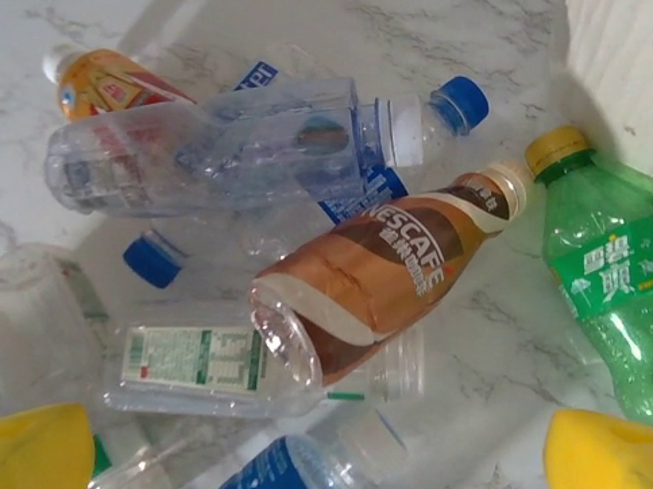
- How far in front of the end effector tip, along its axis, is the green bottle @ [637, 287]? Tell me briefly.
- Still 0.131 m.
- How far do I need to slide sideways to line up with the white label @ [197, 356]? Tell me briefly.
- Approximately 0.060 m left.
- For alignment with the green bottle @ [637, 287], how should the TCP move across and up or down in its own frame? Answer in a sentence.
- Move 0.138 m right and 0.046 m down.
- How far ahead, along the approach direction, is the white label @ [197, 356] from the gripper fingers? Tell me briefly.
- Looks like 0.141 m.
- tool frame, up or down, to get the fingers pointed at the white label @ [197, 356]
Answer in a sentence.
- It's down.
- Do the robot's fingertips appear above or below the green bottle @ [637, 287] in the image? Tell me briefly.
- In the image, the robot's fingertips are below the green bottle @ [637, 287].
